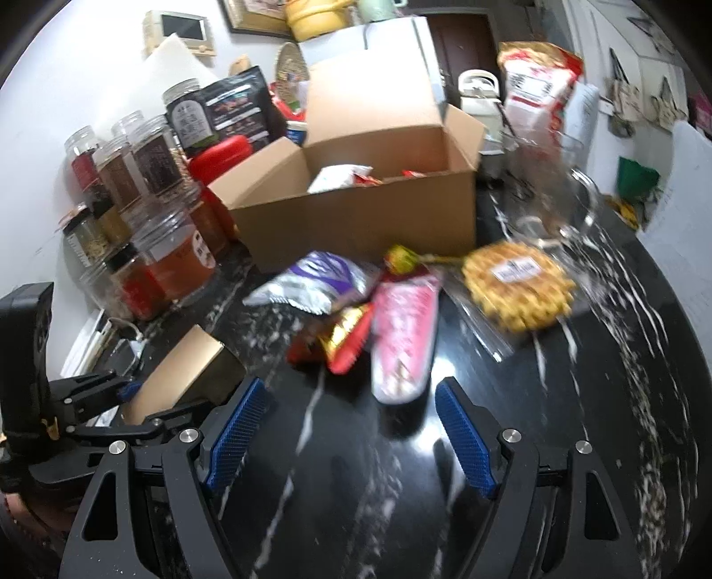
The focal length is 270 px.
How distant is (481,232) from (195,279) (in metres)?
0.33

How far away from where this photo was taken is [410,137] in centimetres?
35.9

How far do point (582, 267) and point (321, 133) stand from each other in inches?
16.49

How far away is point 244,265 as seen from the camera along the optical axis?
13.14 inches

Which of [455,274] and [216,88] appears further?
[216,88]

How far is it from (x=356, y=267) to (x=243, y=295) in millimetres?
143

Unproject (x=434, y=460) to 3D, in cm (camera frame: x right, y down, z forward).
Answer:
(4.6, 8.6, 12.9)

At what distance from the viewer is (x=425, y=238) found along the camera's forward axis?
0.747 ft

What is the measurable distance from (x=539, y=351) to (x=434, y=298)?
0.09m

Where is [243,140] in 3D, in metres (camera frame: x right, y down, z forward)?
(-0.155, -0.235, 0.323)

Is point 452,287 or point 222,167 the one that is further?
point 222,167

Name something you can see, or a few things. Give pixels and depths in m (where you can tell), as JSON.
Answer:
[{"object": "open cardboard box", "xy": [356, 214], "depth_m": 0.221}, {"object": "red-white snack bag", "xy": [534, 85]}, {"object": "red-gold packet", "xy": [347, 334], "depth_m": 0.162}, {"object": "glass mug", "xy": [574, 196]}, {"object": "lollipop", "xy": [401, 258], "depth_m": 0.223}, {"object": "pink packet", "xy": [405, 339], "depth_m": 0.165}]

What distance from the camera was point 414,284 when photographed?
21.8 centimetres

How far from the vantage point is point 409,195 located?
0.20m

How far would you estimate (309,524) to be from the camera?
0.378 feet

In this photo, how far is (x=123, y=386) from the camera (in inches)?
5.90

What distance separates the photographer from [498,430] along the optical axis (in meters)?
0.08

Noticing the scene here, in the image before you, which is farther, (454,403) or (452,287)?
(452,287)
